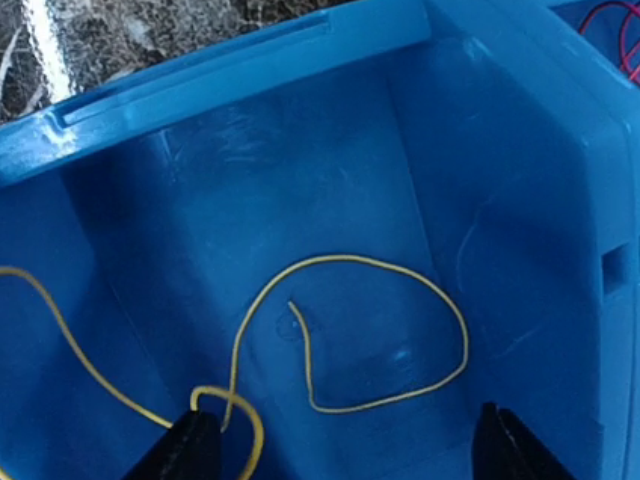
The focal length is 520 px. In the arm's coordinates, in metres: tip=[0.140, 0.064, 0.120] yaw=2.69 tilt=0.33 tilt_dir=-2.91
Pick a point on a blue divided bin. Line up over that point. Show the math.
Blue divided bin: pixel (427, 129)
Going straight down, the gripper lands at: (273, 247)
Error right in the picture ≈ 0.048 m
Error up in the picture ≈ 0.048 m
Picture right, in the arm's axes = (cos(yaw), sin(yaw)) = (cos(2.69), sin(2.69)) = (-0.900, 0.436)
Picture up, in the arm's axes = (-sin(yaw), cos(yaw)) = (-0.436, -0.900)
Move = error right · picture right + error up · picture up = 0.048 · (-0.900, 0.436) + 0.048 · (-0.436, -0.900) = (-0.064, -0.022) m
Goal = tip + move = (0.140, 0.064) + (-0.064, -0.022) = (0.076, 0.042) m
Distance to move = √((-0.064)² + (-0.022)²) = 0.068 m
Lined up already (within 0.02 m)? 0.068 ≥ 0.02, so no
